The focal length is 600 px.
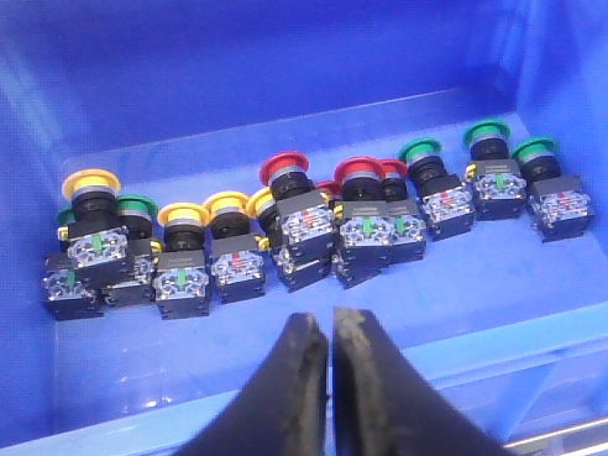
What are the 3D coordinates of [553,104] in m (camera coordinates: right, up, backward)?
(0.197, 0.098, -0.473)

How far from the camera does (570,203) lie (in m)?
0.44

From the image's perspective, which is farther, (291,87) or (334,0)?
(291,87)

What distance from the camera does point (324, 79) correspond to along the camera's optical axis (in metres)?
0.51

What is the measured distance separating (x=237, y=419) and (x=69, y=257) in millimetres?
346

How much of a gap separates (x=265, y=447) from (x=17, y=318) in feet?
1.14

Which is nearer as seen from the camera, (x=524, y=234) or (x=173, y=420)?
(x=173, y=420)

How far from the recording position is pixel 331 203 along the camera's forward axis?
0.44m

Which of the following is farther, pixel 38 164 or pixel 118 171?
pixel 118 171

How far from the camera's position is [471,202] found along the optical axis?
17.65 inches

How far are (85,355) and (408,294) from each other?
0.742ft

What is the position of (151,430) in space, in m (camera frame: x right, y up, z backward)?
(-0.056, -0.075, -0.229)

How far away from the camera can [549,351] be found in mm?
243

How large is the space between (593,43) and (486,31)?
4.66 inches

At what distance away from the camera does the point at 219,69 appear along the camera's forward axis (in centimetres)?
48.0

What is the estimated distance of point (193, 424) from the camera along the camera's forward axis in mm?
230

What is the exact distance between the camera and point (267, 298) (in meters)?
0.44

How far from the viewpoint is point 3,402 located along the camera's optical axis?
33.1 cm

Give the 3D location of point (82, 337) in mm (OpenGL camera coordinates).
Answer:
(-152, -75, -426)

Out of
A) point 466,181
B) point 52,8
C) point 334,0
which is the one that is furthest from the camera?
point 466,181

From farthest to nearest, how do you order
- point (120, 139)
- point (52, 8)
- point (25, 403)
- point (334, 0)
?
point (120, 139), point (334, 0), point (52, 8), point (25, 403)

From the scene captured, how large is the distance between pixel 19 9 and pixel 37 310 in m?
0.20

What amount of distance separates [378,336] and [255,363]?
315 millimetres
